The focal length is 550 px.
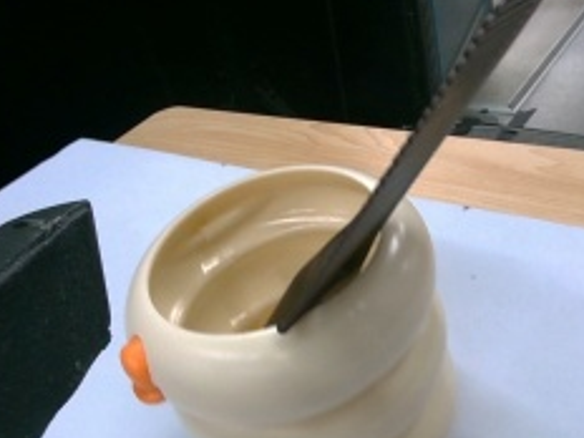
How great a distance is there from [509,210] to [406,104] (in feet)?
4.172

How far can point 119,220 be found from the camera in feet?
1.339

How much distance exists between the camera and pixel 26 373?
0.237 ft

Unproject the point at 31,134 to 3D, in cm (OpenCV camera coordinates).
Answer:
(-54.4, -17.7, 119.7)

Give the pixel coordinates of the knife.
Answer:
(409, 154)

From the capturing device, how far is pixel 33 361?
0.074m

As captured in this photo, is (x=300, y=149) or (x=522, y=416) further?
(x=300, y=149)

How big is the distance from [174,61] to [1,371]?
142.4 cm

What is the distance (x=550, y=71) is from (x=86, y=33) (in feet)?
4.734

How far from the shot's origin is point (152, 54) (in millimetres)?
1357

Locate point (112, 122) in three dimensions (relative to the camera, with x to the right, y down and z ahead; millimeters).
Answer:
(-417, -226, 1320)

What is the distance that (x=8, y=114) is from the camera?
1.157 metres

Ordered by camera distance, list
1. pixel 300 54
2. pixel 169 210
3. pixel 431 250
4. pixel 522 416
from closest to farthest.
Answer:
pixel 431 250 → pixel 522 416 → pixel 169 210 → pixel 300 54

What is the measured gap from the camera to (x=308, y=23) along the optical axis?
128.3 centimetres

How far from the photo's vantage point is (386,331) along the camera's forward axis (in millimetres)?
153

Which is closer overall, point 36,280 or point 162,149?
point 36,280

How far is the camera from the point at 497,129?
1607mm

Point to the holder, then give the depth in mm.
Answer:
(295, 353), 144 mm
